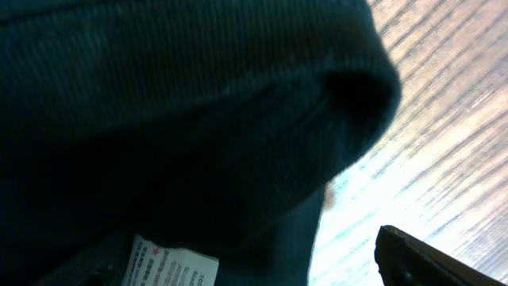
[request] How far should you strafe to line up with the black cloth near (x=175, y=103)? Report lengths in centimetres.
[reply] 2.6 cm left.
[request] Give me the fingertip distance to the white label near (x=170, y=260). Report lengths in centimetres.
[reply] Approximately 3.5 cm.
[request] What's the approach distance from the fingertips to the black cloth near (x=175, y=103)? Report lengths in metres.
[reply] Approximately 0.014 m.
